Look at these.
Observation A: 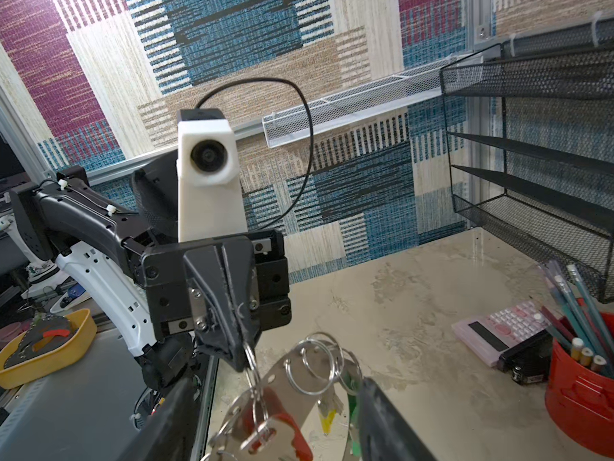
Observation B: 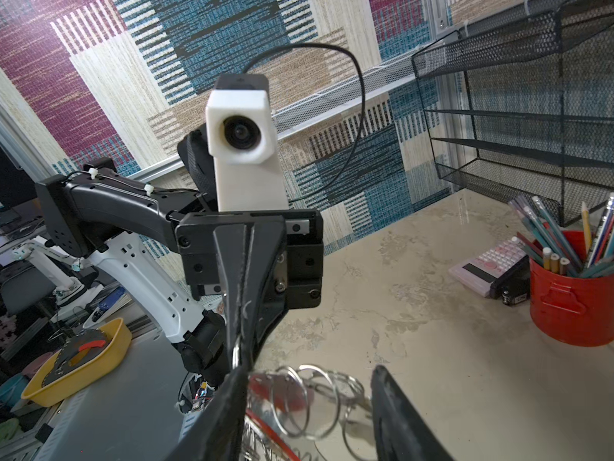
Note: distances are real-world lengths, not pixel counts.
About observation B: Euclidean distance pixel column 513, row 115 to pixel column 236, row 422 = 64 centimeters.
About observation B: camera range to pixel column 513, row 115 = 49 centimeters.
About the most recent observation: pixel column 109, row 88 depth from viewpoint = 60 centimeters.
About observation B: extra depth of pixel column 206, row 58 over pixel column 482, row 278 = 14 centimeters.
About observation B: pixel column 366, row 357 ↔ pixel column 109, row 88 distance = 77 centimeters.
